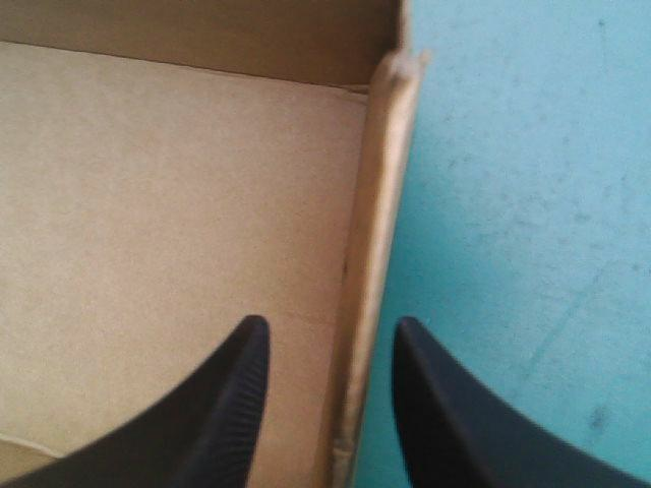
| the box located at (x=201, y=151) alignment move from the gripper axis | left by 52 mm, up by 26 mm |
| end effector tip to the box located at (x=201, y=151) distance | 117 mm |
